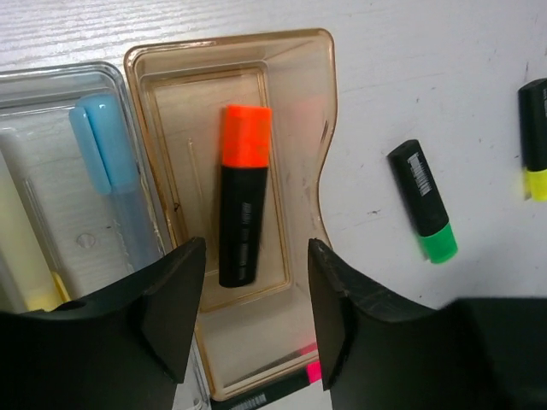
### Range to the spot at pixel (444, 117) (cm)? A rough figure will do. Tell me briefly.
That's 25 centimeters.

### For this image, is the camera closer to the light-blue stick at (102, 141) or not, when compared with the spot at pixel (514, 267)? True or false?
true

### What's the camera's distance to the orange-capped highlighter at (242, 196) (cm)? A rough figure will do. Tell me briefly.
Its depth is about 18 centimeters.

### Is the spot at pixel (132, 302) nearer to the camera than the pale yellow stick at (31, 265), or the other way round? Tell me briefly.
I'd say the spot at pixel (132, 302).

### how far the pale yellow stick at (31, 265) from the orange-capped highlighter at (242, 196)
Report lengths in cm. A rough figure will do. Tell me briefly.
Looks like 11 centimeters.

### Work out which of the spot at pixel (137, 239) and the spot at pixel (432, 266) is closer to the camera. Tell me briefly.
The spot at pixel (137, 239) is closest.

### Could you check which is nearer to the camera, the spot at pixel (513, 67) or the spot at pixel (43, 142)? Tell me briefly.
The spot at pixel (43, 142).

